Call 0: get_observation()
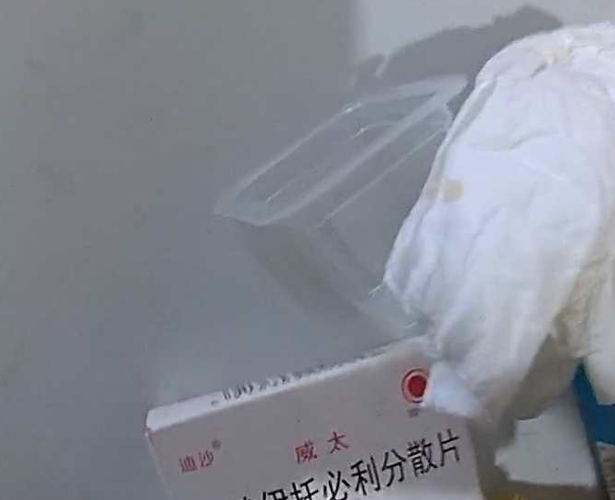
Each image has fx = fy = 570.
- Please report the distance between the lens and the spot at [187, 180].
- 11.8 centimeters
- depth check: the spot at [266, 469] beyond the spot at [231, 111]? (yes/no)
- no
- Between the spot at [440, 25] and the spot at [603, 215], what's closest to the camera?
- the spot at [603, 215]
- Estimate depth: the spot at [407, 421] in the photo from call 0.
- 10.2 centimeters
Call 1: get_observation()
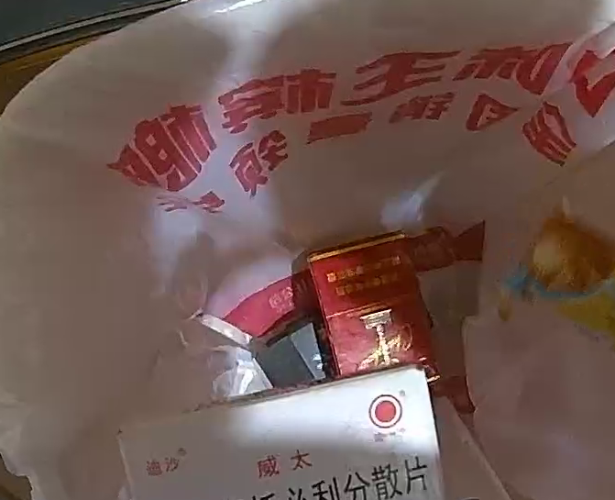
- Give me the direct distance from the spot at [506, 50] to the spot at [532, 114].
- 4.5 centimeters
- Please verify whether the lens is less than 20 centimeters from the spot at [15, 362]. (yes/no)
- yes
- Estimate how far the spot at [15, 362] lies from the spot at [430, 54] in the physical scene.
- 14.0 centimeters
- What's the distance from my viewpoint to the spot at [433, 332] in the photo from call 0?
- 8.1 centimeters
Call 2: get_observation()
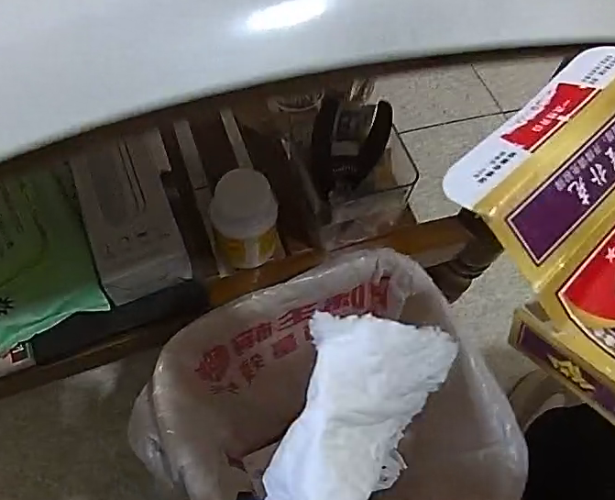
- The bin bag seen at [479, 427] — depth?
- 37.7 centimeters
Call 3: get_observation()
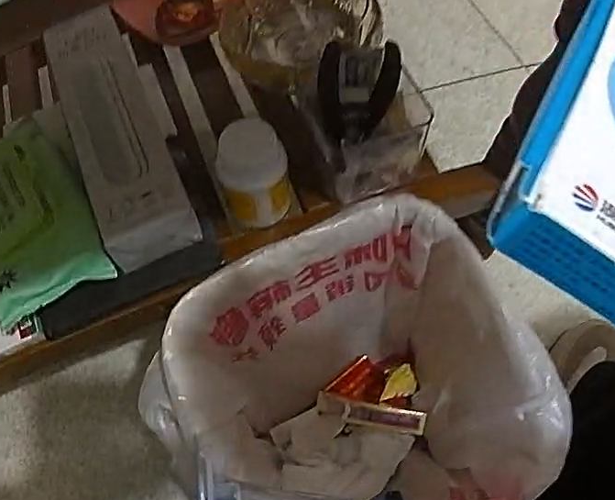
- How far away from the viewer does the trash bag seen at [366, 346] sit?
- 51.2 centimeters
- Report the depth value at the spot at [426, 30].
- 75.8 centimeters
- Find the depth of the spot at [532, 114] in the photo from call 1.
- 19.8 centimeters
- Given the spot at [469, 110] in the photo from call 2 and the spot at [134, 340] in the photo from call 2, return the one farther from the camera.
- the spot at [469, 110] in the photo from call 2
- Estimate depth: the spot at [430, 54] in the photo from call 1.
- 16.0 centimeters
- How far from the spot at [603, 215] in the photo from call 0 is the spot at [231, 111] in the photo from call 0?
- 7.9 centimeters
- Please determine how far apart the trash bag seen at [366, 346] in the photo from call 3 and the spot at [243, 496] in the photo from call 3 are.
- 41.1 centimeters
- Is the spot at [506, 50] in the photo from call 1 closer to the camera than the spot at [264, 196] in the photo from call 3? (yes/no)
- yes
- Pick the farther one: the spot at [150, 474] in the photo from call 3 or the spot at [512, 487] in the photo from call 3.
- the spot at [150, 474] in the photo from call 3
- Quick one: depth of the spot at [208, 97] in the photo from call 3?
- 49.8 centimeters
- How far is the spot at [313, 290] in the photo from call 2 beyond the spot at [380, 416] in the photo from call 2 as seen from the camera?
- 32.0 centimeters
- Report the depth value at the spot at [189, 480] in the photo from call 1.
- 9.5 centimeters
